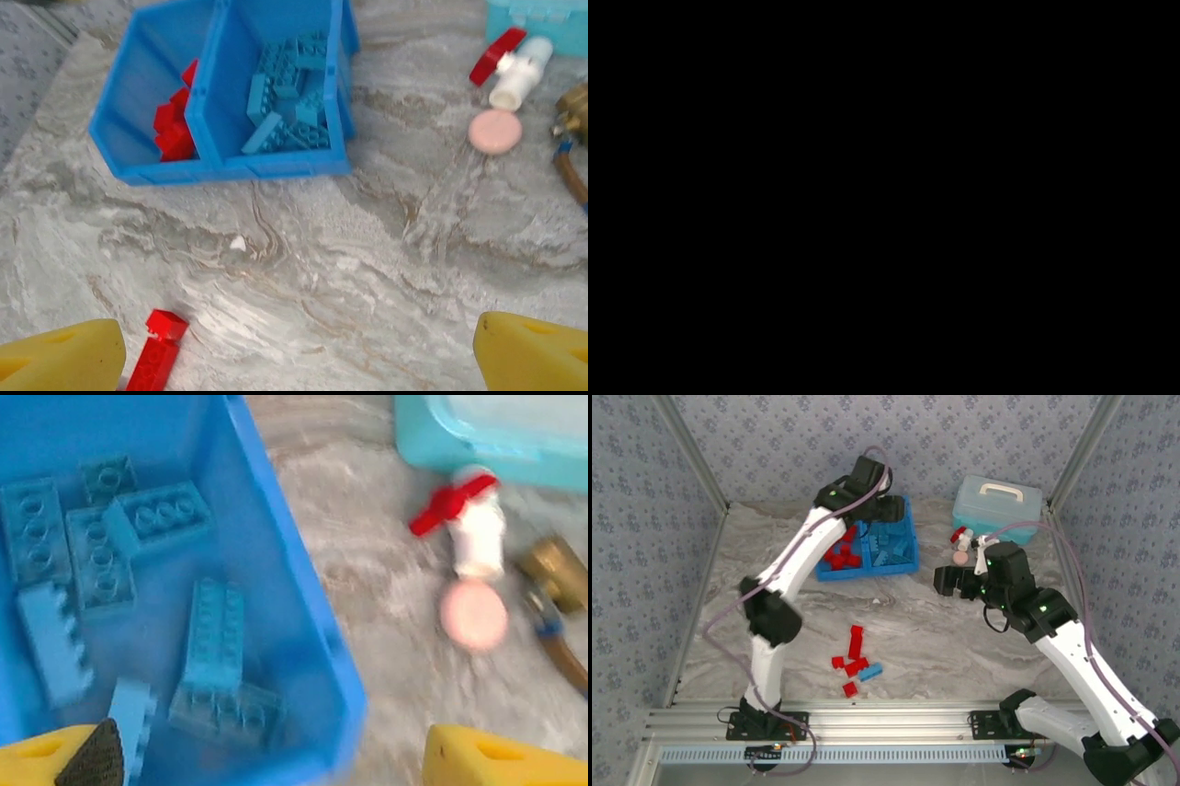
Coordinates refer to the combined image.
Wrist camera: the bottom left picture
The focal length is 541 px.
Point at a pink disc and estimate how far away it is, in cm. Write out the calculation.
Location: (474, 616)
Endpoints: (473, 579), (473, 652)
Span in the image = 652 - 579 = 73 px
Real span: about 5.1 cm
Depth = focal length * real span / span in the image = 541 * 5.1 / 73 = 37.8 cm
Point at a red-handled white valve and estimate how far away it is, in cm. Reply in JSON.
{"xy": [471, 527], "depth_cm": 38.0}
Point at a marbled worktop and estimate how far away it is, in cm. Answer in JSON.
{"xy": [364, 483], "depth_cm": 41.1}
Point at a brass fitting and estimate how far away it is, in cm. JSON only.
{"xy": [557, 576], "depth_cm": 39.2}
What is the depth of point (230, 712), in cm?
31.5
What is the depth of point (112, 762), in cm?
8.9
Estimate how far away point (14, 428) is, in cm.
27.4
